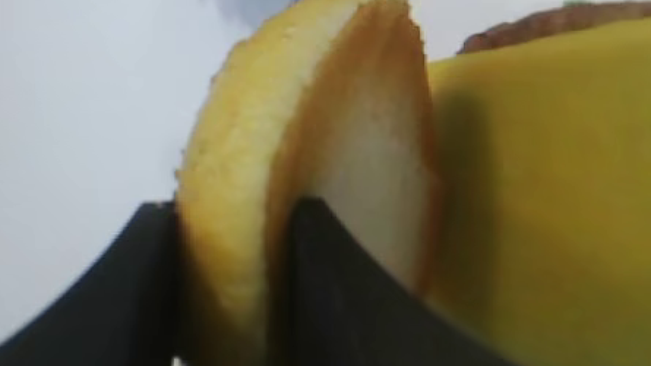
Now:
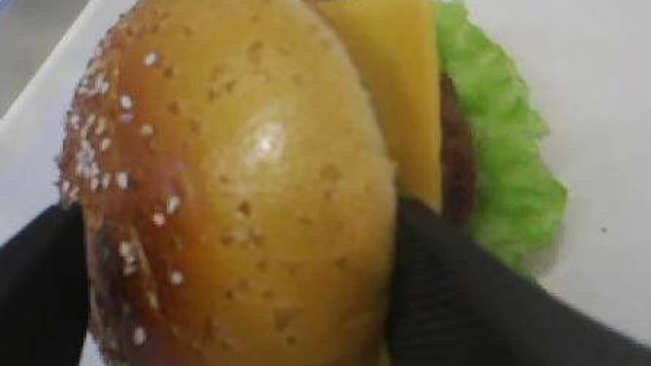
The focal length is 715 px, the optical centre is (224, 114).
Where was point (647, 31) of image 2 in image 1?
out of view
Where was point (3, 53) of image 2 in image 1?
hidden
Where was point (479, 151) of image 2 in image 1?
out of view
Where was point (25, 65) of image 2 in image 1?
hidden
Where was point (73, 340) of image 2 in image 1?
on the gripper
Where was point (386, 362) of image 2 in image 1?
on the gripper
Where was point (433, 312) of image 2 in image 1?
on the gripper
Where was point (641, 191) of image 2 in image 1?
out of view
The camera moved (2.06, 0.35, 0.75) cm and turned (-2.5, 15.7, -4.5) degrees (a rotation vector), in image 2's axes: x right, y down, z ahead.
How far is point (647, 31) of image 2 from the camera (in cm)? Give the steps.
In image 1: out of view, so can't triangulate
Depth by eye ≈ 16.2 cm
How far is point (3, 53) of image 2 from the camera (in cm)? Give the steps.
In image 1: hidden, so can't triangulate
Depth by eye ≈ 25.8 cm
